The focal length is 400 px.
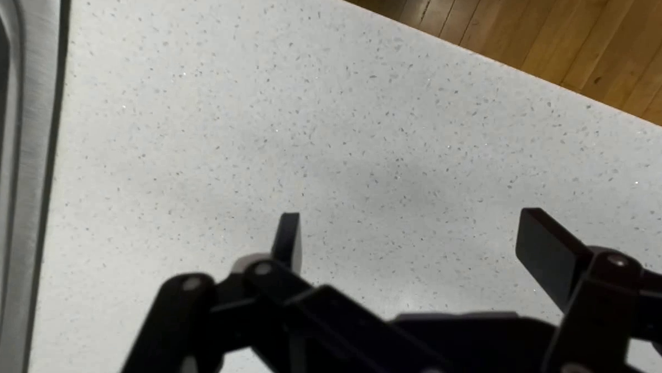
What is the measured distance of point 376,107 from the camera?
300 millimetres

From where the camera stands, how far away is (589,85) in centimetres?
110.0

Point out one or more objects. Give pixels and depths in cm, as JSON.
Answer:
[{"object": "sink", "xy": [34, 123], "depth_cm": 33.5}]

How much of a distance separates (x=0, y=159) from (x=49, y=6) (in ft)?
0.48

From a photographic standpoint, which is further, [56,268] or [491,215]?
[56,268]

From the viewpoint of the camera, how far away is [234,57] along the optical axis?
0.981 ft

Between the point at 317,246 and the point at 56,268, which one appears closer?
the point at 317,246

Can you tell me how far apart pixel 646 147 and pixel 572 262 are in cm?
22.8

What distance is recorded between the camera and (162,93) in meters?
0.32

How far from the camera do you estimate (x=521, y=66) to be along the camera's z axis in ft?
3.61

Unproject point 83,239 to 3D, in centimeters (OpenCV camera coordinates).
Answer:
(-22.5, 4.8, 37.0)

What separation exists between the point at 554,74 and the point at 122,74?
1.12 meters

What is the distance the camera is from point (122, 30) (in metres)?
0.30

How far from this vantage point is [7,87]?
1.084 ft

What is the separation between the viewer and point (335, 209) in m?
0.33

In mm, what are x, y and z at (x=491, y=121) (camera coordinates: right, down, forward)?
(117, -48, 293)

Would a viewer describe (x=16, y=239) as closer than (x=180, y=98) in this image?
No

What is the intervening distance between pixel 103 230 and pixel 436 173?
0.29 metres
